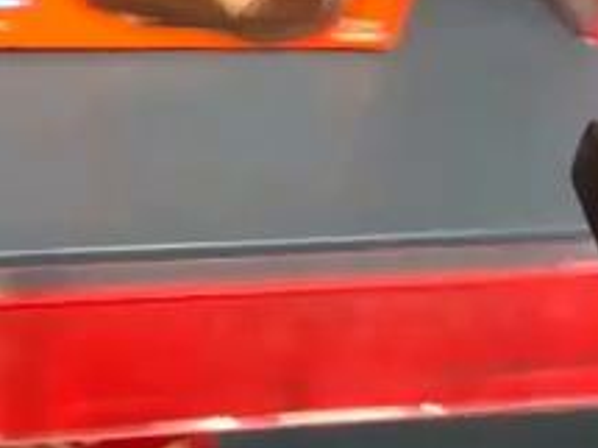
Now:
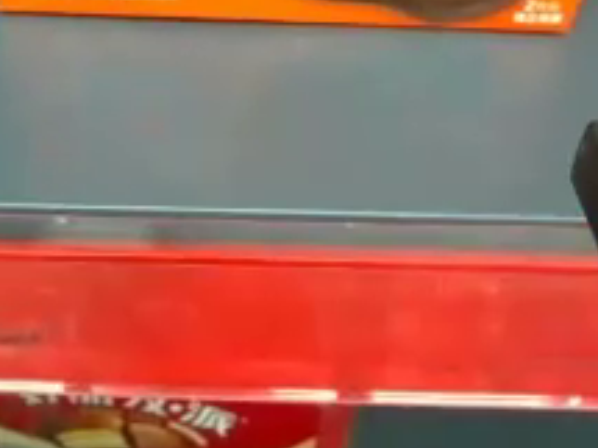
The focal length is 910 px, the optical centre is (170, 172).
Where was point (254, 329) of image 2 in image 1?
[94, 369]
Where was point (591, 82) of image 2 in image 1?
[416, 96]
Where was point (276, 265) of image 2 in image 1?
[111, 305]
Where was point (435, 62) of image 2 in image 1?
[261, 85]
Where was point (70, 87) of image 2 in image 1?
out of view
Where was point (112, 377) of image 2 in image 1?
out of view
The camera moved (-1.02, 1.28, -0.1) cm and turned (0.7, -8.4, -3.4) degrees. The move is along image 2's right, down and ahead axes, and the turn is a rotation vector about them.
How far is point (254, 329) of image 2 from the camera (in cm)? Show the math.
Same point in image 1: (94, 369)
Lens distortion: small
With the camera's turn undone = (94, 369) rotated by (-0.7, 8.4, 3.4) degrees = (216, 379)
Parallax in y = 379 - 329 = 50 px
Pixels from centre = 379 - 172 = 207 px
Depth = (focal length · move down - pixels from centre · move ahead) / parallax = (910 · 1.28 - 207 · (-0.1)) / 50 = (1164.8 - (-20.7)) / 50 = 1185.5 / 50 = 23.7 cm
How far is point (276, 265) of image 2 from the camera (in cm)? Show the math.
Same point in image 1: (111, 305)
Lens distortion: small
With the camera's turn undone = (111, 305) rotated by (-0.7, 8.4, 3.4) degrees = (236, 317)
Parallax in y = 317 - 265 = 52 px
Pixels from centre = 317 - 172 = 145 px
Depth = (focal length · move down - pixels from centre · move ahead) / parallax = (910 · 1.28 - 145 · (-0.1)) / 52 = (1164.8 - (-14.5)) / 52 = 1179.3 / 52 = 22.7 cm
